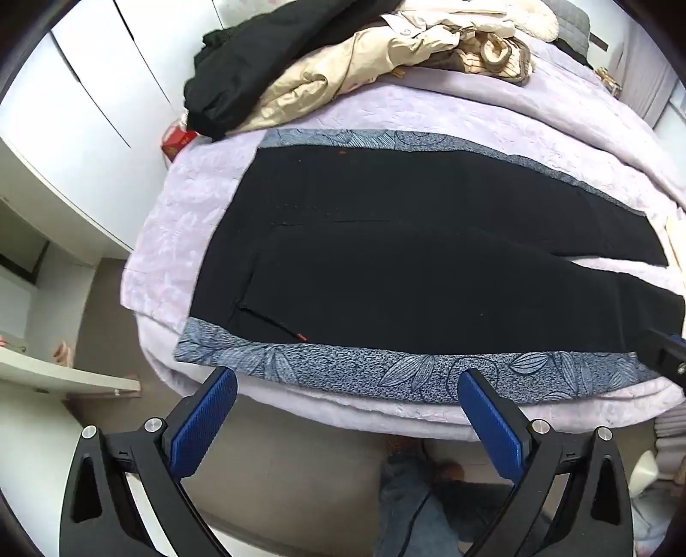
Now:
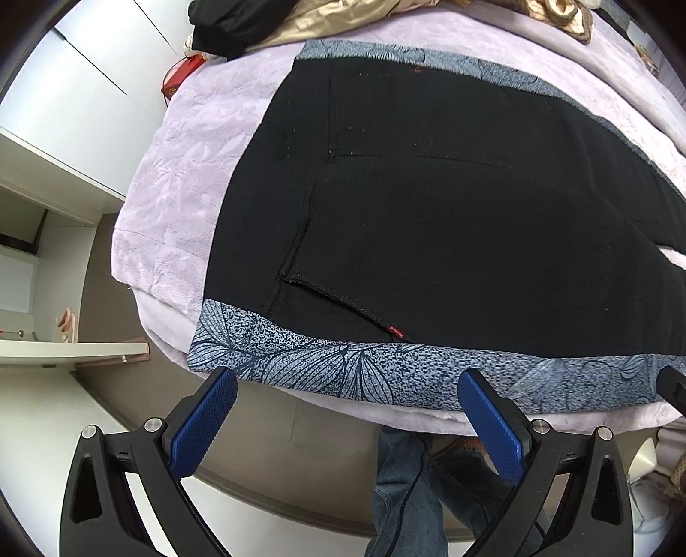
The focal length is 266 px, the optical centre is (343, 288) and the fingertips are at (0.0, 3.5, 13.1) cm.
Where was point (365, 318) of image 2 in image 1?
[284, 329]
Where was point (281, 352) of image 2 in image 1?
[230, 347]
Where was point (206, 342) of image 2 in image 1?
[187, 341]
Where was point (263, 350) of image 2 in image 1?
[219, 346]
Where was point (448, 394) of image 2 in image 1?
[335, 377]
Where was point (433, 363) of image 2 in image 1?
[320, 354]
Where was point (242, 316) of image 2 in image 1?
[210, 327]
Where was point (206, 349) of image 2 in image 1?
[186, 345]
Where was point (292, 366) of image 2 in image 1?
[235, 354]
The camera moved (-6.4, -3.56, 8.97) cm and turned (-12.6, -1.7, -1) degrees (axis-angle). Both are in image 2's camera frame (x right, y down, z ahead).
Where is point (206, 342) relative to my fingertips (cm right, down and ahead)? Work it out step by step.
In image 1: (187, 341)
Lens distortion: too large to triangulate
Depth by eye ≈ 15.5 cm
Right of the camera ≈ -9.0 cm
Down from the camera ≈ 3.5 cm
Offset = (right, down, depth) - fingertips = (-9.0, 3.5, 15.5) - (0.0, 3.5, 13.1) = (-9.0, 0.0, 2.4) cm
Is that point where the fingertips would close? no
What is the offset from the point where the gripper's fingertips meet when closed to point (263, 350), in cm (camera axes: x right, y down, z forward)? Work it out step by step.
In image 1: (219, 346)
Lens distortion: too large to triangulate
Depth by eye ≈ 15.4 cm
Right of the camera ≈ -4.9 cm
Down from the camera ≈ 3.8 cm
Offset = (right, down, depth) - fingertips = (-4.9, 3.8, 15.4) - (0.0, 3.5, 13.1) = (-4.9, 0.3, 2.3) cm
Is that point where the fingertips would close? no
